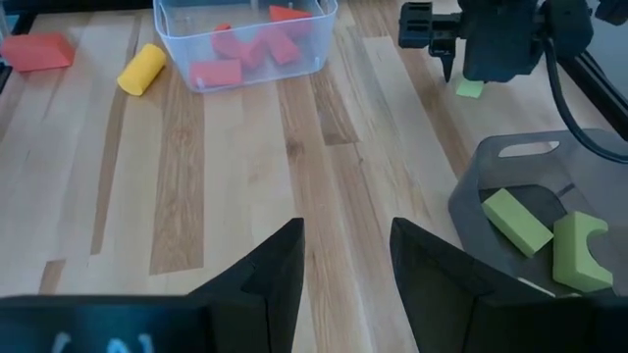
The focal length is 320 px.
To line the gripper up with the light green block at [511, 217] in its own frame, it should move 17.3 cm to the right and 8.4 cm down.
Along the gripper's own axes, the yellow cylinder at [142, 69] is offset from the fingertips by 21.8 cm to the left, 4.5 cm up and 29.7 cm forward.
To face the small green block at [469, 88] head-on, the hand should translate 18.2 cm to the right and 2.1 cm up.
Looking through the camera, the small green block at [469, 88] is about 40.3 cm away.
